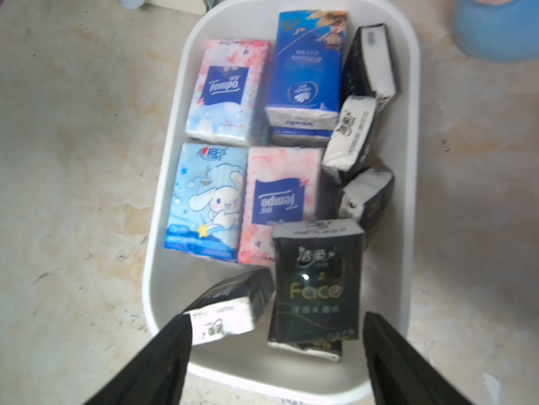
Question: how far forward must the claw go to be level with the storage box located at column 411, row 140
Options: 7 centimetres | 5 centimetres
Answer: 7 centimetres

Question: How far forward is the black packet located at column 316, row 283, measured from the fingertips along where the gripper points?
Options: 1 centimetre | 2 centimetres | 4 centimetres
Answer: 2 centimetres

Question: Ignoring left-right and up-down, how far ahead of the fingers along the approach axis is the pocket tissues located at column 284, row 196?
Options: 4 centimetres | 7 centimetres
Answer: 7 centimetres

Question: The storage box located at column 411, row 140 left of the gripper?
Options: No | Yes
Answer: No

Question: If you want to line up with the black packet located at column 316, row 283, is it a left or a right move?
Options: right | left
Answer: right

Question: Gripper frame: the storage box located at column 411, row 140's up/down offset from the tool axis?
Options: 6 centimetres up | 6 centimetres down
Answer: 6 centimetres up

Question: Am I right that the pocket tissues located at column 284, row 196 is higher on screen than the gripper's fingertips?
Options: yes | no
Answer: yes

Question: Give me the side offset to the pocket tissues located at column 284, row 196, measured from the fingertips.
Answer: 1 centimetre right

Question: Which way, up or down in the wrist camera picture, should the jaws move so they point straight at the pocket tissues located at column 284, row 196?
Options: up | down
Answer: up

